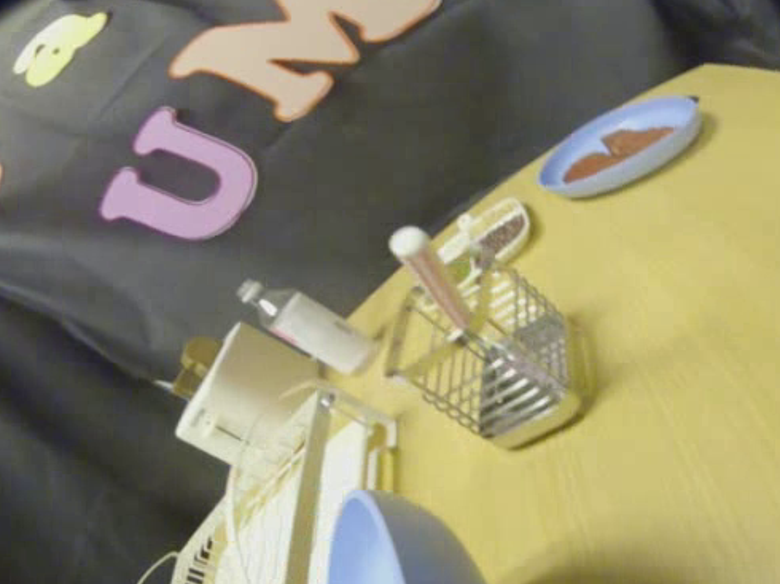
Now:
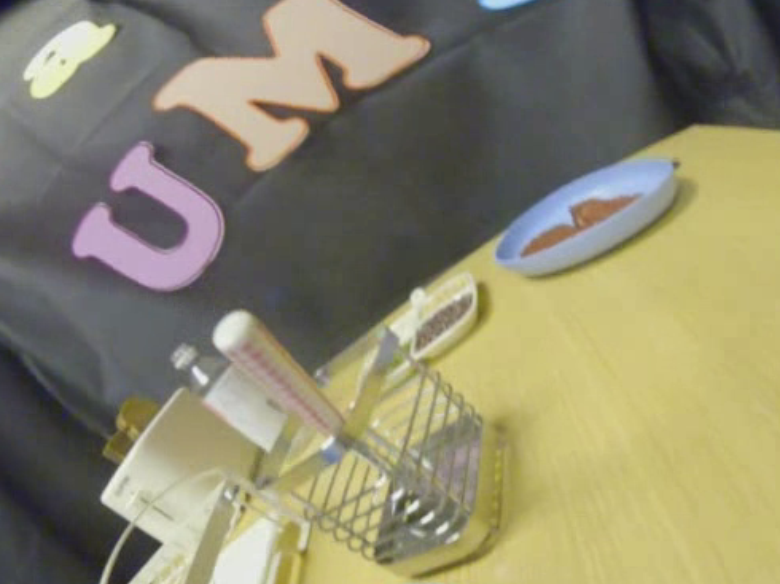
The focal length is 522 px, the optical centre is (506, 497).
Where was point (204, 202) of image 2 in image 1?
[235, 154]
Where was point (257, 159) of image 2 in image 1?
[284, 111]
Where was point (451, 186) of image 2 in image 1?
[479, 122]
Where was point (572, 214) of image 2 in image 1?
[605, 143]
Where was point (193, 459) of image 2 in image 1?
[266, 384]
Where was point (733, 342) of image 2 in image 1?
[767, 251]
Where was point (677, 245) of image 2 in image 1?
[708, 171]
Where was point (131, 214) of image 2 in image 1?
[159, 173]
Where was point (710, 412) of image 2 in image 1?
[755, 304]
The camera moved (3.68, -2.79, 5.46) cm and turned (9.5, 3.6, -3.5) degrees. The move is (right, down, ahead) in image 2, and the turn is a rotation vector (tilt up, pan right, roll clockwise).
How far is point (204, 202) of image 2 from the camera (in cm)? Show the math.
Match in image 1: (235, 154)
Lens distortion: too large to triangulate
Depth: about 59.9 cm
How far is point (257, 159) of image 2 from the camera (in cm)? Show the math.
Match in image 1: (284, 111)
Lens distortion: too large to triangulate
Depth: about 55.9 cm
